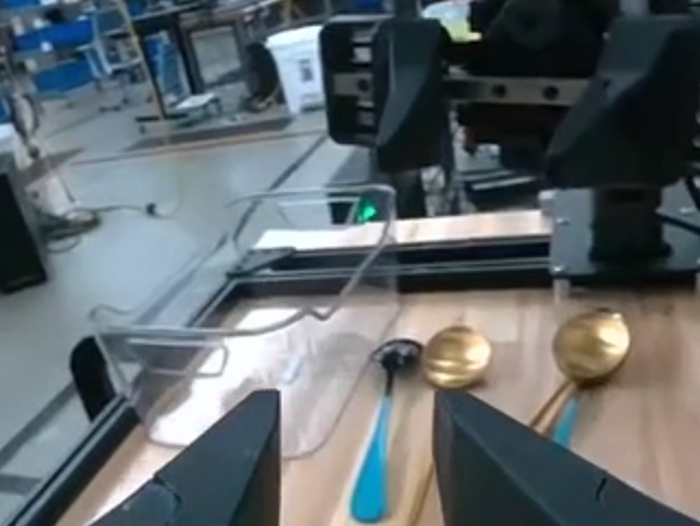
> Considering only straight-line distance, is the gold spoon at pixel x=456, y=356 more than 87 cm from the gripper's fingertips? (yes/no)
No
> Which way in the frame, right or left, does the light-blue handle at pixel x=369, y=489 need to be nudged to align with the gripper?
Left
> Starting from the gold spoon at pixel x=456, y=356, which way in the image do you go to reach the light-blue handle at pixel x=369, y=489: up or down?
Down
